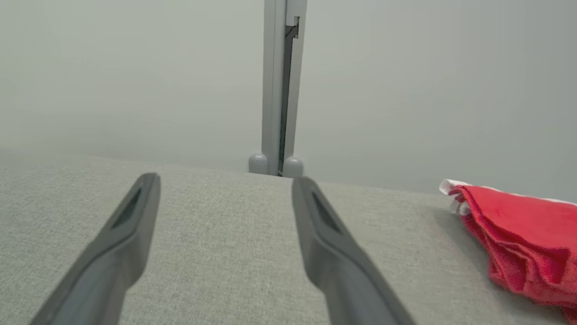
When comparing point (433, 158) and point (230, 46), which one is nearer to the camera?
point (230, 46)

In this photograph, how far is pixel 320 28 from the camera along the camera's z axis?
547 mm

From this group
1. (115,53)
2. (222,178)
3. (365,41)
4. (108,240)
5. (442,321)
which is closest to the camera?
(108,240)

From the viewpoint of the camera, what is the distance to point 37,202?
292 mm

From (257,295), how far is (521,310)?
6.86 inches

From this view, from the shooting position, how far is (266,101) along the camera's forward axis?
2.030 ft

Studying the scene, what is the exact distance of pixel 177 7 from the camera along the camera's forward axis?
54.9 cm

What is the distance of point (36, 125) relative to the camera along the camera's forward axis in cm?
70.1

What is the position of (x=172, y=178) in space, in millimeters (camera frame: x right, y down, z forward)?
(-132, 18, 362)

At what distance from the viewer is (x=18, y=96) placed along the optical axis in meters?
0.67

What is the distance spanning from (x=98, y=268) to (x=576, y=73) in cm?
67.2

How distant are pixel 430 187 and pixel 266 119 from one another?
32.2cm

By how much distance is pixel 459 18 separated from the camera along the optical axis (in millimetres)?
522

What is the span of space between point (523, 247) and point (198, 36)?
0.53 meters

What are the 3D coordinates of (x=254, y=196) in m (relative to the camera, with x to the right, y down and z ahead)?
(-0.036, 0.035, 0.339)

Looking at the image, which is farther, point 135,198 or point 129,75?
point 129,75

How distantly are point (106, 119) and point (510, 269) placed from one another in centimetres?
70.7

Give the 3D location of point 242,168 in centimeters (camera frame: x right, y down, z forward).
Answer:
(-9.7, 1.2, 69.1)

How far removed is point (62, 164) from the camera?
37.9 centimetres

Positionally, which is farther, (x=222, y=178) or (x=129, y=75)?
(x=129, y=75)

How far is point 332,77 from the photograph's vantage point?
58.2 cm

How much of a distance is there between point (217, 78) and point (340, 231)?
1.852ft

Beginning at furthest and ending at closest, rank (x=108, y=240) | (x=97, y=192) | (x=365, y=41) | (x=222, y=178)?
(x=365, y=41) > (x=222, y=178) > (x=97, y=192) > (x=108, y=240)
